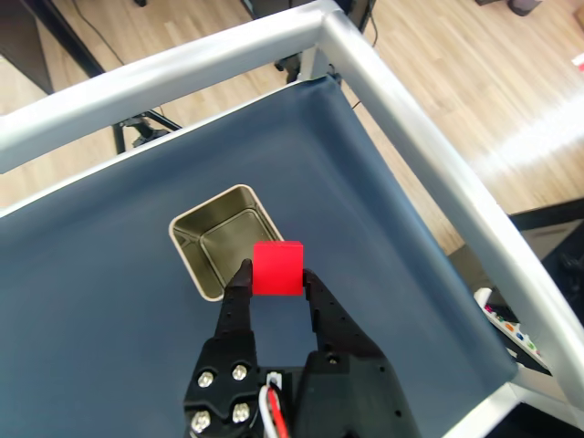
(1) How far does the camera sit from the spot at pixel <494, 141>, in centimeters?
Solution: 115.9 centimeters
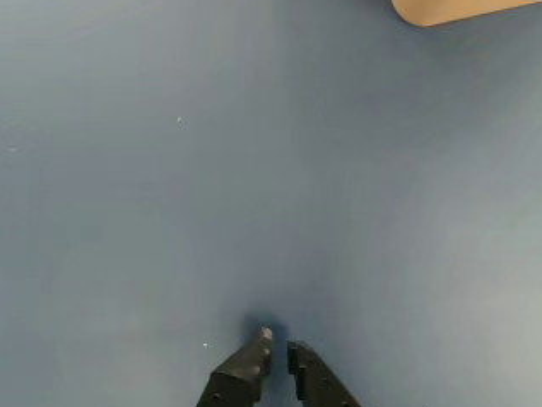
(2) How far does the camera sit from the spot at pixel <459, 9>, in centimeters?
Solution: 13.7 centimeters
